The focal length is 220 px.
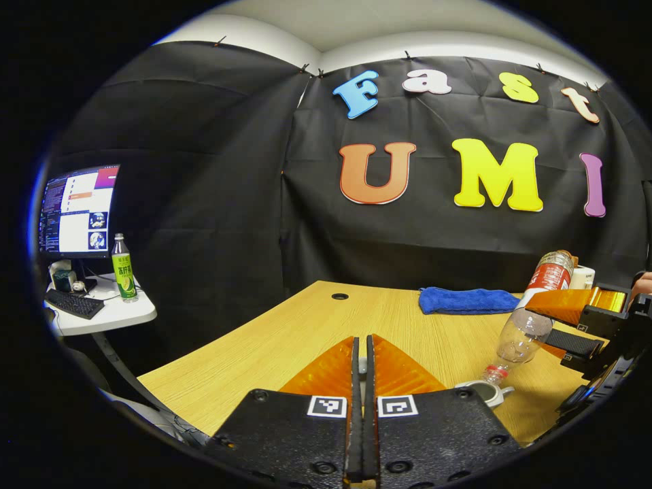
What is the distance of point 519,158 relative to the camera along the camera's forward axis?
19.87 inches

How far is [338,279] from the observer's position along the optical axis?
2.992 ft

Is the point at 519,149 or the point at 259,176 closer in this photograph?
the point at 519,149

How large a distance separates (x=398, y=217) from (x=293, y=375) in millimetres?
678

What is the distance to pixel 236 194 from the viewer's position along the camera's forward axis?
81.2 centimetres

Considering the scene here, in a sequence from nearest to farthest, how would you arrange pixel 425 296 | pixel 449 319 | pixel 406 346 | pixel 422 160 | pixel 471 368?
1. pixel 471 368
2. pixel 406 346
3. pixel 449 319
4. pixel 425 296
5. pixel 422 160

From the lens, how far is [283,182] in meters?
0.985

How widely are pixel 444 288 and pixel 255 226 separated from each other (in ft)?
2.628

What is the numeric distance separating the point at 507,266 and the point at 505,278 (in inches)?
2.10

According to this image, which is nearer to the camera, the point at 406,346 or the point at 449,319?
the point at 406,346

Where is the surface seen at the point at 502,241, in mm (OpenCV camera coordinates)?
(601, -15, 567)

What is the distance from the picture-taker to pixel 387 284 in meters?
0.801

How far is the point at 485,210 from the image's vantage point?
60.1 centimetres

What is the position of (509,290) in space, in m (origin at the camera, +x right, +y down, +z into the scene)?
(0.658, 0.191, 0.567)

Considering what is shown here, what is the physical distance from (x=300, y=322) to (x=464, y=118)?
1.010 m

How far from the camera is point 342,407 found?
62 millimetres

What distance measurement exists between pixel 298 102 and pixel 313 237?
901 millimetres

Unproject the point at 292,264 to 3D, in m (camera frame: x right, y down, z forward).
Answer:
(-0.158, 0.101, 0.991)

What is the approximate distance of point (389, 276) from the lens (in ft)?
2.601

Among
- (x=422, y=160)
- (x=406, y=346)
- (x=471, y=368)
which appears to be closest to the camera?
(x=471, y=368)

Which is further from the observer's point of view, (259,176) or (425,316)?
(259,176)

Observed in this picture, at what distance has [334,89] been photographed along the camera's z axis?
95.4cm

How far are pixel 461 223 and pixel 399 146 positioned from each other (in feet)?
1.450
